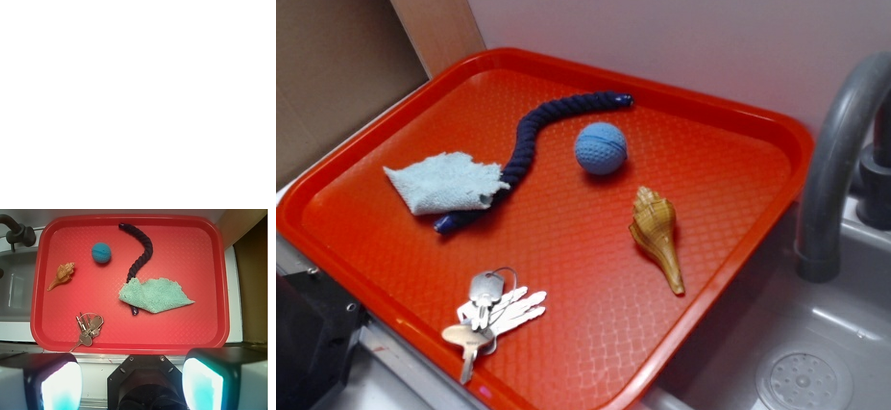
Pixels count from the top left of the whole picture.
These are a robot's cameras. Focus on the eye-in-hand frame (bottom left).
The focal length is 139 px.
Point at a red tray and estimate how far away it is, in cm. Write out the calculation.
Pixel: (129, 347)
Edge pixels: (34, 283), (226, 285)
Size in the image = √((226 - 34)² + (285 - 283)²) = 192 px
Real size ≈ 41.9 cm
Distance = focal length · real size / size in the image = 139 · 41.9 / 192 = 30.3 cm
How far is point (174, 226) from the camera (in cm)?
31.5
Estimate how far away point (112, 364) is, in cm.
28.8
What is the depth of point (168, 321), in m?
0.29
